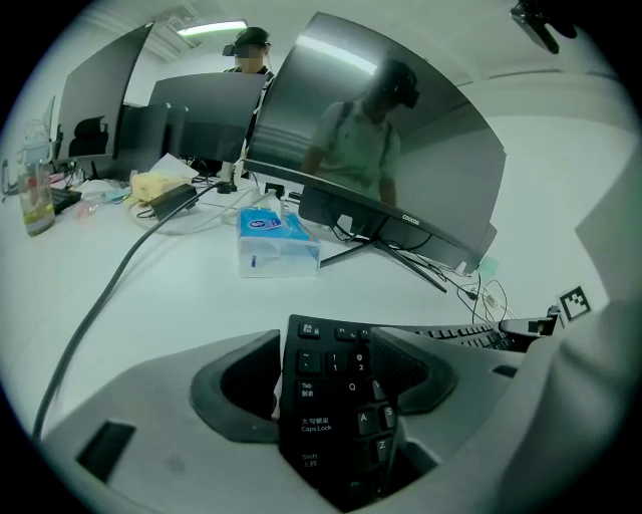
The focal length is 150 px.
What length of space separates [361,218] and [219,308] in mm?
341

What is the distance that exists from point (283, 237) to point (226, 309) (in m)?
0.091

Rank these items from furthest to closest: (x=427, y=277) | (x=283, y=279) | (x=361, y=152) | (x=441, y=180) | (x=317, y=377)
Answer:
(x=427, y=277) > (x=441, y=180) > (x=361, y=152) > (x=283, y=279) > (x=317, y=377)

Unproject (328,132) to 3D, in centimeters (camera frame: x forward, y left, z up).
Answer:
(18.5, -0.7, 17.9)

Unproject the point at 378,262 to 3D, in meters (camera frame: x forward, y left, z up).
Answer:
(0.310, -0.117, -0.016)

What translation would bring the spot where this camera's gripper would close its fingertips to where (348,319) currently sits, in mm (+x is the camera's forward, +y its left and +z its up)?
(47, -19, -17)

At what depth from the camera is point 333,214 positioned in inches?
14.20

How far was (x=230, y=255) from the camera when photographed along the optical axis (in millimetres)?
182

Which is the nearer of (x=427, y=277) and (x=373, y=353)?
(x=373, y=353)

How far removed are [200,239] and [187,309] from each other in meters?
0.125

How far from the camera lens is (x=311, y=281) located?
7.62 inches

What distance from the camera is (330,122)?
179 mm

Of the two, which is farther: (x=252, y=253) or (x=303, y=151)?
(x=303, y=151)

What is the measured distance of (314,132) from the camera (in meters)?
0.182

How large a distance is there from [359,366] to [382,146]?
11.14 inches

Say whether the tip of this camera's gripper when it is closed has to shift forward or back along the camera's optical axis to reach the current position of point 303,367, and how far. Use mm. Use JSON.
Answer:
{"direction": "back", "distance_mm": 31}

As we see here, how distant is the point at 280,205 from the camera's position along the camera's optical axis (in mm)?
218

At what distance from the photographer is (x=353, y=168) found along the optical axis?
21.1cm

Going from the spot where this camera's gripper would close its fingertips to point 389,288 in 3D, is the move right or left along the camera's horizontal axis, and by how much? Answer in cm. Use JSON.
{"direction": "right", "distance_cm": 10.2}

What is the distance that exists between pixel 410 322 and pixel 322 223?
289mm

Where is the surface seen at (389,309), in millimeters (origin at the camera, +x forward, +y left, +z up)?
(191, -90, -75)

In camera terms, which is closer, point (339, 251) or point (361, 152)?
point (361, 152)

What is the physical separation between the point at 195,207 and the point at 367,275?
384 mm

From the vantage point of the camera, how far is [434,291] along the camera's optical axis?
285mm

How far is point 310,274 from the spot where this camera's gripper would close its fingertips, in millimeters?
97

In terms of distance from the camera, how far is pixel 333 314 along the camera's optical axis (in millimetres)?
157

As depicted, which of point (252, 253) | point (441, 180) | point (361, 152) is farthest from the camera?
point (441, 180)
